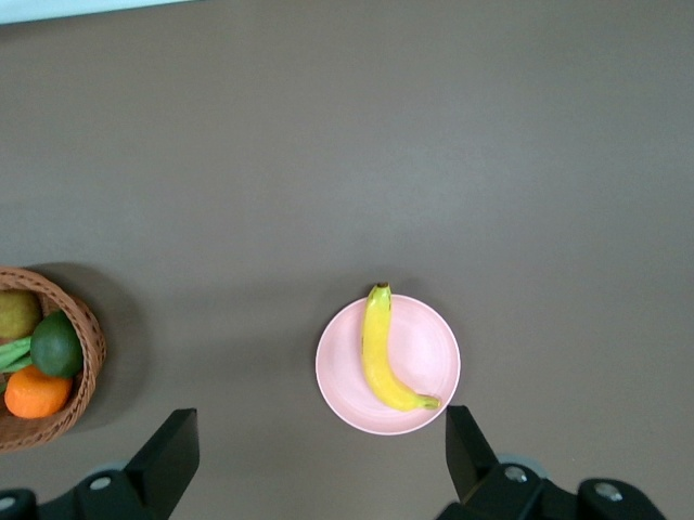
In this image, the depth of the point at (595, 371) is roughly 590 millimeters.
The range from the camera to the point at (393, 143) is 575 millimeters.
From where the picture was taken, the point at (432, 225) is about 582 millimeters away.
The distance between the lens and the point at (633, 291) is 581 millimeters.
